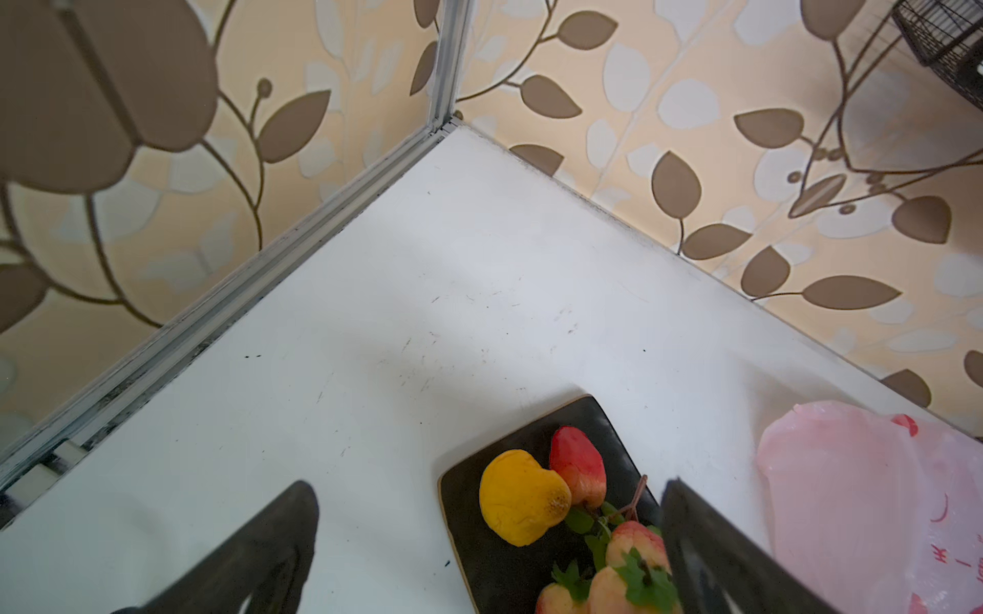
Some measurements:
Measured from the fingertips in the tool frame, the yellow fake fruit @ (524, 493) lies 2.8 cm right, 15.5 cm down and 11.7 cm forward.
